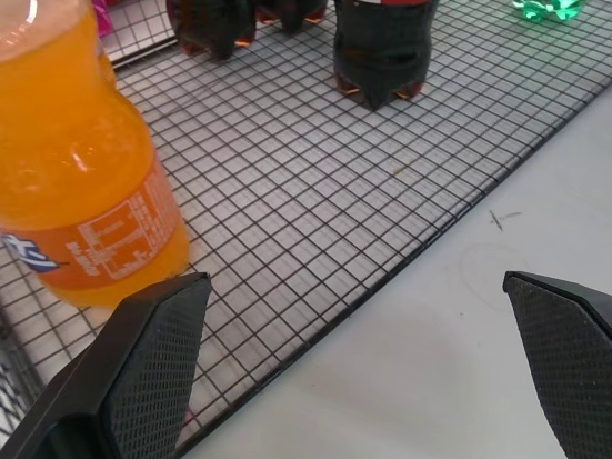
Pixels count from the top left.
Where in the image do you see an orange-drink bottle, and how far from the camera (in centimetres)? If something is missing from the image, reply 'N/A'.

x=62, y=165, 13.7 cm

